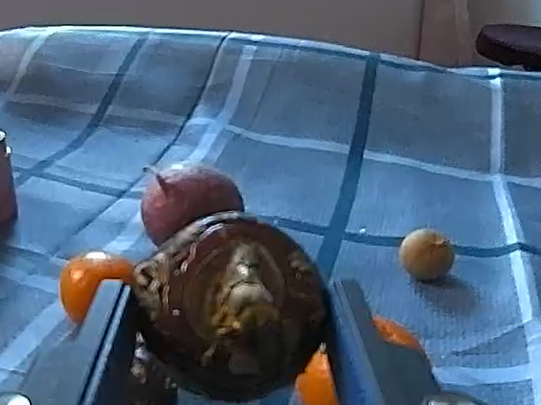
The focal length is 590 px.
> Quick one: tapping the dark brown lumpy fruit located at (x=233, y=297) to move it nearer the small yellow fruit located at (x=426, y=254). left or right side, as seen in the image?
left
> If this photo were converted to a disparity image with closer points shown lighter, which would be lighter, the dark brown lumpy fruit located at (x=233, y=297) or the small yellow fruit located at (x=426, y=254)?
the dark brown lumpy fruit
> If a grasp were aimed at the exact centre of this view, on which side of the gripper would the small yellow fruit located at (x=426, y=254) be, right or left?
right
